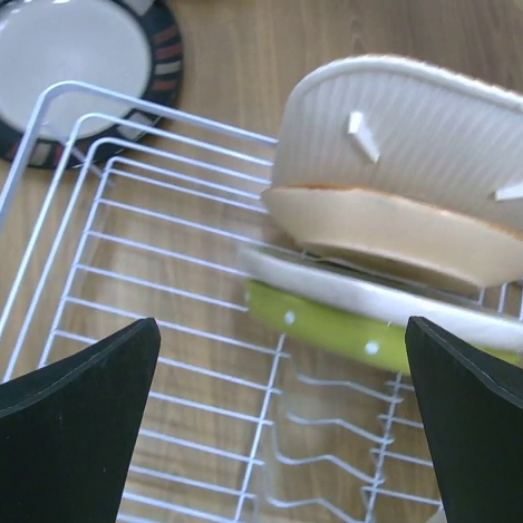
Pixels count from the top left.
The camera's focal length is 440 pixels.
Measured sideways from the fingers, the position of the rack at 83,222 is one hundred ninety-one millimetres left.
The approach depth from the fingertips to the green plate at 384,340 is about thirty-three millimetres.
To bring the tool in line with the green plate, nudge it right.
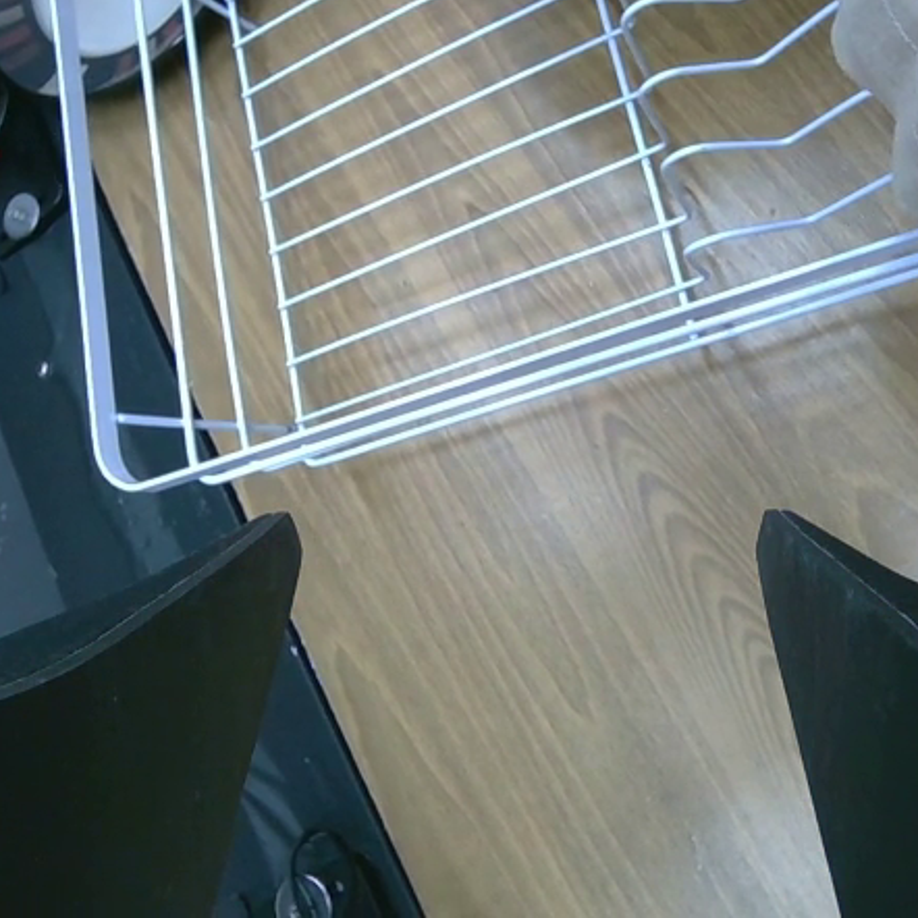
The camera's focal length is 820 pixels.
Measured sideways from the fingers, the position of the rack at 403,233 is sixty-seven millimetres left.
The approach depth from the fingertips to the rack at 403,233 is about two hundred forty-nine millimetres.
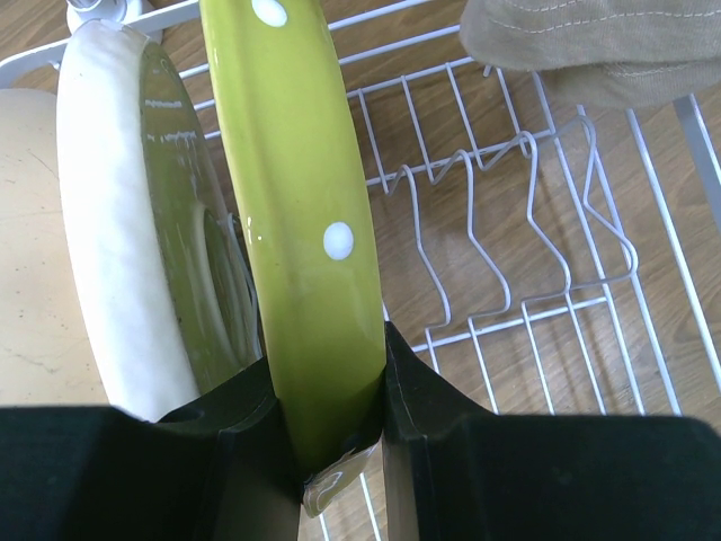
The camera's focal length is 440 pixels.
Measured sideways from the fingers, the position of the pale-green plate at 125,225 is forty-seven millimetres left.
The approach depth from the fingertips to the tan hem at 597,46 is about fifty millimetres.
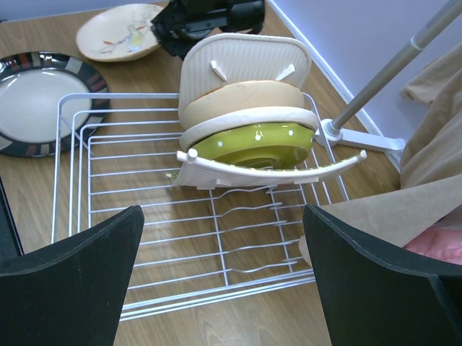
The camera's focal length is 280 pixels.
Measured sideways from the fingers, the position of the cream plate at 245,95 is twenty-five millimetres right.
The approach depth from the fingertips to the cream plate at 245,95 is about two hundred thirty-six millimetres.
